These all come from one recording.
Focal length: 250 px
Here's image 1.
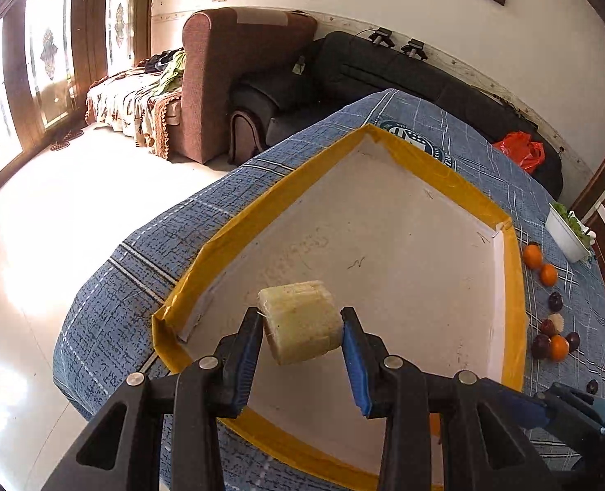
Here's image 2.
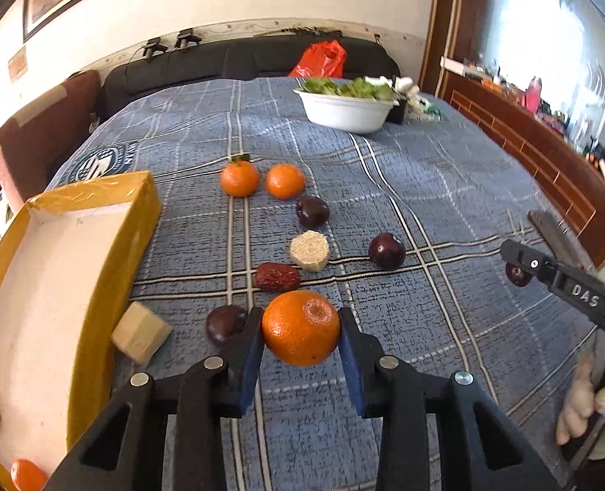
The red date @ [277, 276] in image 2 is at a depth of 164 millimeters.
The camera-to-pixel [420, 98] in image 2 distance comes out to 447 millimeters.
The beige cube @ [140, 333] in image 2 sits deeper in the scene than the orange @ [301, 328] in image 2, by 26 millimeters.
